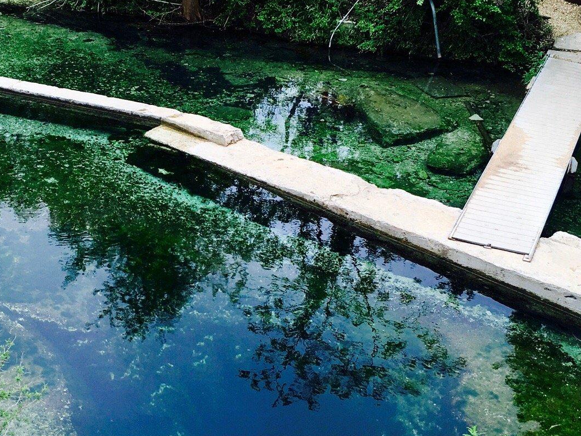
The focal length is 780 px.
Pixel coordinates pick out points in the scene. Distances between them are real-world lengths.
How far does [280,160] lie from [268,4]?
4.92m

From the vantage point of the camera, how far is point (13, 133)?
960 centimetres

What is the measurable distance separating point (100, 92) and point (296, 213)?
4.07 m

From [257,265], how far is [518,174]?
304cm

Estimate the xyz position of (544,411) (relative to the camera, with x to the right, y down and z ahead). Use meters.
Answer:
(1.92, 1.48, 6.17)

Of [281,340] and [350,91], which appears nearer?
[281,340]

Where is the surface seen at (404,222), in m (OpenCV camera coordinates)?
(1.09, 0.04, 7.75)

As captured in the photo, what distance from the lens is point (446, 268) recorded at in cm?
757

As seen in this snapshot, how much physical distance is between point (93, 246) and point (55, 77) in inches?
177

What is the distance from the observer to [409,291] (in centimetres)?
738

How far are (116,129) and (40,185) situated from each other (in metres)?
1.68

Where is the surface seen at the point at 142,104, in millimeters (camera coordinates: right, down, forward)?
(-1917, -1468, 9971)

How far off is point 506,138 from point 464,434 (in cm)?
439

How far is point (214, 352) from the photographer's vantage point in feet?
21.3

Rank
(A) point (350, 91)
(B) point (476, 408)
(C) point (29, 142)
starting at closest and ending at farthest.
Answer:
(B) point (476, 408) → (C) point (29, 142) → (A) point (350, 91)

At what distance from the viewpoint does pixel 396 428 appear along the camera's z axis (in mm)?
5975

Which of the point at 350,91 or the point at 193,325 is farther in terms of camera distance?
the point at 350,91

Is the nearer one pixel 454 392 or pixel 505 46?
pixel 454 392

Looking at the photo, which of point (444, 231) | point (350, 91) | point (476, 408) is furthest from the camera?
point (350, 91)

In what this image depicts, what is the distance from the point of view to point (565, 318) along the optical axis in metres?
6.99

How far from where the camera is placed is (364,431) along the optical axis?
234 inches

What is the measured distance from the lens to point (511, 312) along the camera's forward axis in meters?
7.18

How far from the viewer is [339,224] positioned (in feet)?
26.6
